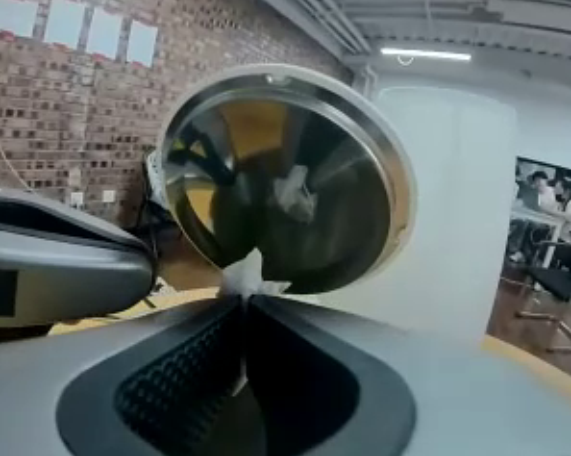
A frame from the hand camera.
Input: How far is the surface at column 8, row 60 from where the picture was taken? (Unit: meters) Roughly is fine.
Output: Maybe 1.0 m.
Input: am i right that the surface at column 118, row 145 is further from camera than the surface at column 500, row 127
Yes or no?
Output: Yes.
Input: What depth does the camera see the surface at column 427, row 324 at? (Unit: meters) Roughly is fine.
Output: About 0.2 m from the camera.
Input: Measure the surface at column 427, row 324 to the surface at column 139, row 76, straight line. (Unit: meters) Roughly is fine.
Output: Approximately 2.2 m.
